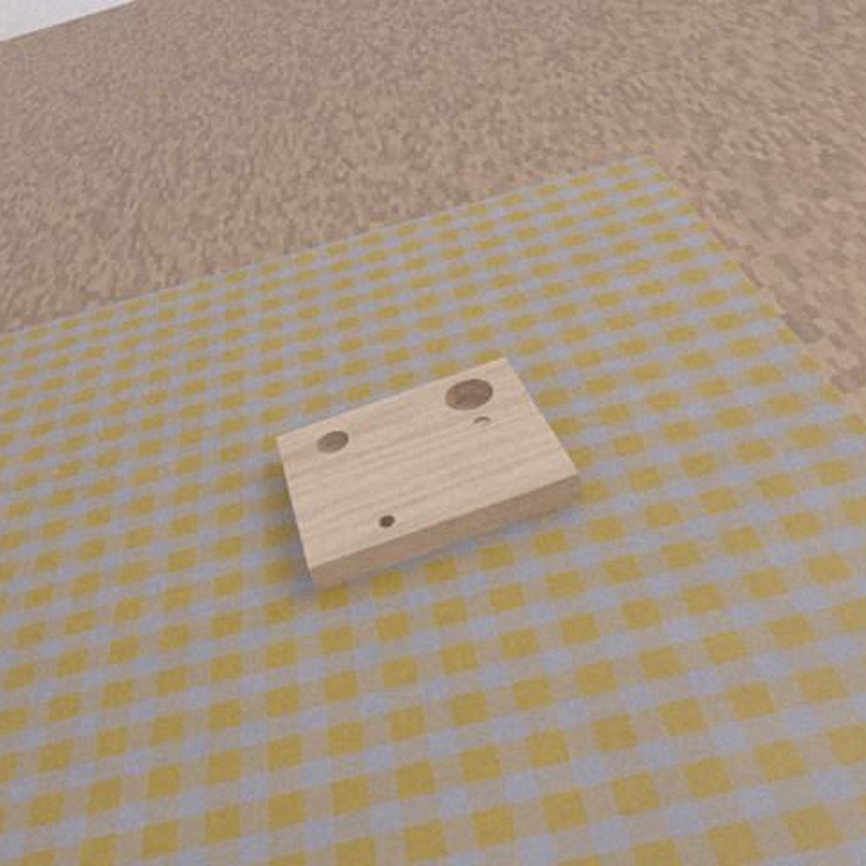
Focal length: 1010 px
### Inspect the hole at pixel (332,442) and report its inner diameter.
2.1cm.

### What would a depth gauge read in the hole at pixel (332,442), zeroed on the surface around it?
1.0cm.

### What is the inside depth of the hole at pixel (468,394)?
1.5cm.

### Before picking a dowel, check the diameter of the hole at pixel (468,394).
3.1cm.

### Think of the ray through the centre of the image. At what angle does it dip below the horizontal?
38 deg.

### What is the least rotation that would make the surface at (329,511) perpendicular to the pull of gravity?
0 deg.

